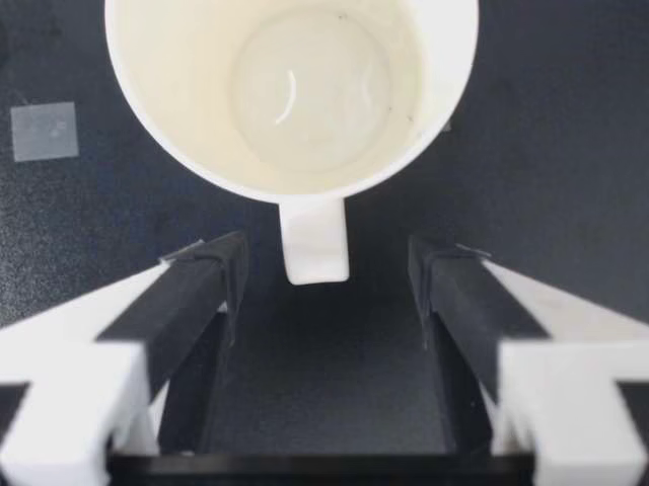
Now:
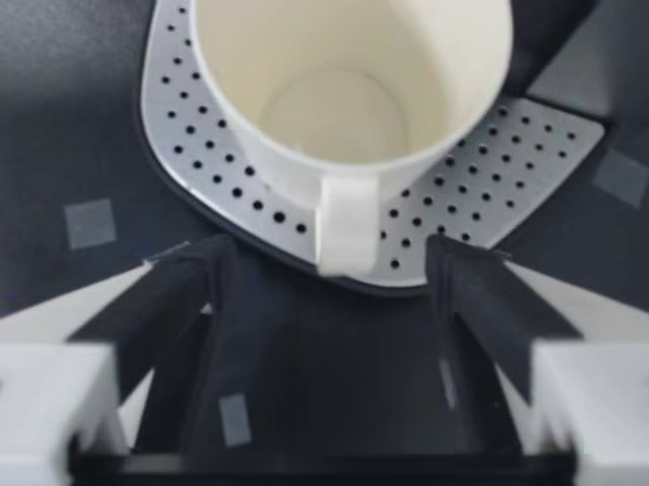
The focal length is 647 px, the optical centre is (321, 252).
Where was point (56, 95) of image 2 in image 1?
out of view
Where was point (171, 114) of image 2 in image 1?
out of view
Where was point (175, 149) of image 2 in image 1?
out of view
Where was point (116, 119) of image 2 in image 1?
out of view
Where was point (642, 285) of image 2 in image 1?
out of view
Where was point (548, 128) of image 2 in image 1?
out of view
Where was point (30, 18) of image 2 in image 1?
out of view
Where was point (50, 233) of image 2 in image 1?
out of view
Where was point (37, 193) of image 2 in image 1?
out of view
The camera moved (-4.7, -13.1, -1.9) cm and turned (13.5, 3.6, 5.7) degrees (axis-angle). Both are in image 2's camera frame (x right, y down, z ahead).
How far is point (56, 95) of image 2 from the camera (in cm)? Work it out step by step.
In image 1: out of view, so can't triangulate
Depth ≈ 27.6 cm
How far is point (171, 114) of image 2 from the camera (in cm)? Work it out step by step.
In image 1: out of view, so can't triangulate
Depth ≈ 24.5 cm
